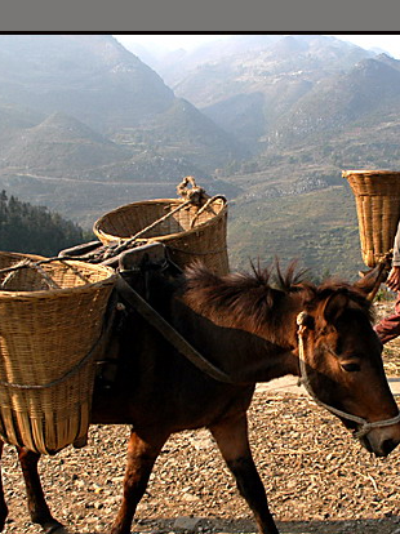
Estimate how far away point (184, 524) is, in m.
4.859
